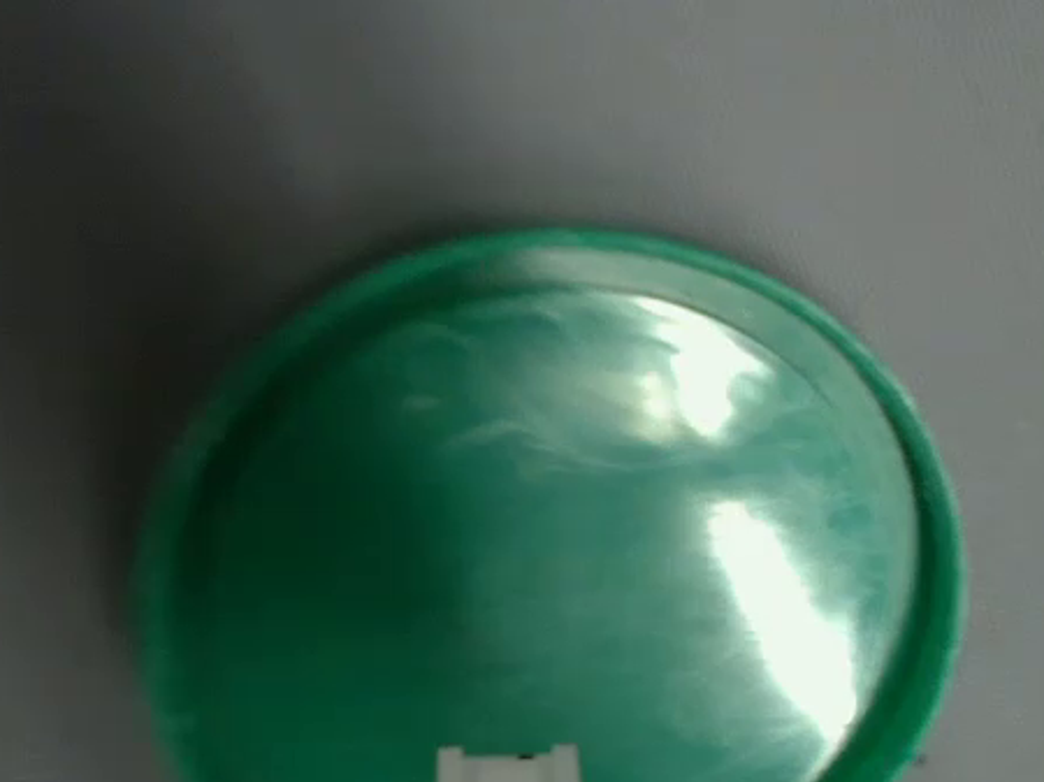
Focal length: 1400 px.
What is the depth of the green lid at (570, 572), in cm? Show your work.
True size ≈ 8.5 cm
Edges: (138, 564), (961, 580)
Size in the image = √((961 - 138)² + (580 - 564)²) = 823 px
Depth = focal length · true size / size in the image = 1400 · 8.5 / 823 = 14.5 cm
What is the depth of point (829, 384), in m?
0.137
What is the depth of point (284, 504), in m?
0.144
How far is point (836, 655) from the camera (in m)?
0.148
